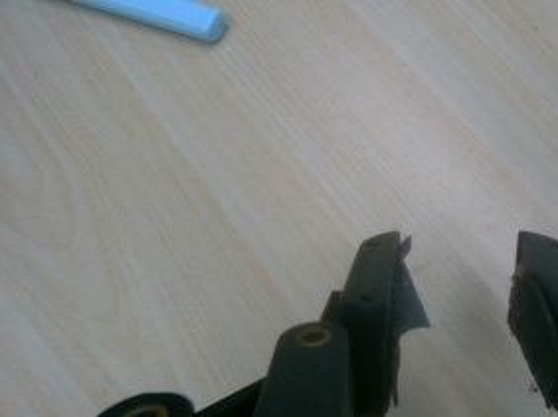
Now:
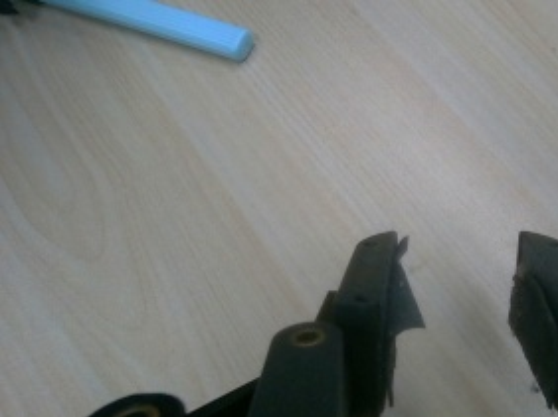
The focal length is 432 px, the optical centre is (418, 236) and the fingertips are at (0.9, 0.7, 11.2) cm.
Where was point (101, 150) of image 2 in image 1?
[68, 135]
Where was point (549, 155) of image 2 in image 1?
[532, 136]
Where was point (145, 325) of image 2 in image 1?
[116, 315]
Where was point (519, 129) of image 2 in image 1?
[501, 110]
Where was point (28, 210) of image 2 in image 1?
out of view
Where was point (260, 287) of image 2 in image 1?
[235, 276]
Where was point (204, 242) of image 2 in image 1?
[177, 230]
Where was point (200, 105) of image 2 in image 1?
[172, 89]
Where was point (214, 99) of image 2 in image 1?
[187, 83]
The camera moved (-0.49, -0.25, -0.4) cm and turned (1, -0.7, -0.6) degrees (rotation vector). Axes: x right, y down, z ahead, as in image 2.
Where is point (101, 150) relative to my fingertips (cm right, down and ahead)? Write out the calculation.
Match in image 1: (68, 135)
Lens distortion: small
Corrected for the turn = (68, 135) rotated by (-1, 0.7, 0.6) degrees = (79, 140)
Parallax in x = 79 - 101 = -22 px
Pixels from centre = 79 - 418 = -339 px
Depth = (focal length * move right - pixels from centre * move ahead) / parallax = (432 * (-0.49) - (-339) * (-0.4)) / (-22) = (-211.68 - 135.6) / (-22) = -347.28 / (-22) = 15.8 cm
Right of the camera = (x - centre x) * depth / focal length = (101 - 418) * 15.8 / 432 = -11.6 cm
Down from the camera = (y - centre y) * depth / focal length = (150 - 236) * 15.8 / 432 = -3.1 cm
From the fingertips = (right, down, depth) - fingertips = (-11.6, -3.1, 15.8) - (0.9, 0.7, 11.2) = (-12.5, -3.8, 4.6) cm
If I closed now, would that point be between the fingertips? no
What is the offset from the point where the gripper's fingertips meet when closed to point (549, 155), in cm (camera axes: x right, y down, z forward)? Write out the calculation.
Match in image 1: (532, 136)
Lens distortion: small, but the shift is too small to rely on once the turn is undone
Depth by eye ~ 14.9 cm
Right of the camera = (x - centre x) * depth / focal length = (549 - 418) * 14.9 / 432 = 4.5 cm
Down from the camera = (y - centre y) * depth / focal length = (155 - 236) * 14.9 / 432 = -2.8 cm
From the fingertips = (right, down, depth) - fingertips = (4.5, -2.8, 14.9) - (0.9, 0.7, 11.2) = (3.6, -3.5, 3.7) cm
If I closed now, would that point be between the fingertips? no
